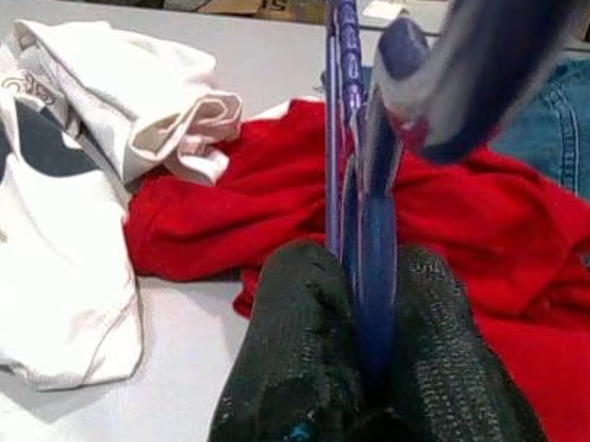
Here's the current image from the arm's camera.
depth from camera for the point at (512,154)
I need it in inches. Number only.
15.7
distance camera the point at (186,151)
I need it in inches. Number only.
14.1
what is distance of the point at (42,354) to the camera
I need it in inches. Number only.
10.7
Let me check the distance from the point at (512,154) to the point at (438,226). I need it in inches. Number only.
5.1
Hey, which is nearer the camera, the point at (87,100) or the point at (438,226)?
point at (438,226)
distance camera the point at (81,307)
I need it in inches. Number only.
11.8
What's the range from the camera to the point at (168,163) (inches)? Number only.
13.8
